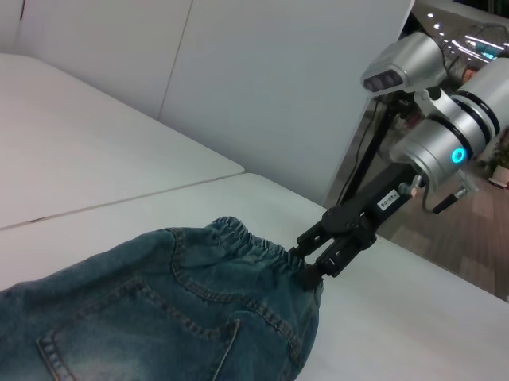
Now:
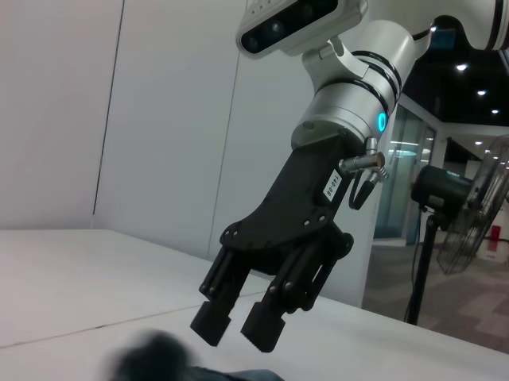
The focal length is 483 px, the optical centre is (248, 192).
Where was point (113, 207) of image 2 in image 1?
[42, 31]
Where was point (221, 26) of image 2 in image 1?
out of view
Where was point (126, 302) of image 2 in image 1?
[68, 180]
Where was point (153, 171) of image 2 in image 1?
out of view
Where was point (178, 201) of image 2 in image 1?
[129, 41]
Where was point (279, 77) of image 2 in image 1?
out of view
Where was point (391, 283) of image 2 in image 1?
hidden
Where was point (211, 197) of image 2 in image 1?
[173, 46]
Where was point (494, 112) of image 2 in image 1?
out of view
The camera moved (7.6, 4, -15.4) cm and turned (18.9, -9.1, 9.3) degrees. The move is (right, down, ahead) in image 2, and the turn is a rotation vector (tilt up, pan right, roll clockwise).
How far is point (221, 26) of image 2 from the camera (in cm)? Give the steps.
Same point in image 1: out of view, so can't triangulate
Depth ≈ 113.5 cm
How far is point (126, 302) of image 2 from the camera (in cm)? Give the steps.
Same point in image 1: (68, 180)
Lens distortion: small
With the camera's turn undone = (68, 180) rotated by (-18.9, 9.1, -9.3) degrees = (158, 365)
Shift in y = 365 − 302 = 63 px
Pixels from centre = 365 − 192 = 173 px
Depth = (focal length × move down − pixels from centre × move ahead) / shift = (483 × 4 − 173 × (-15.4)) / 63 = (1932 − (-2664.2)) / 63 = 4596.2 / 63 = 73.0 cm
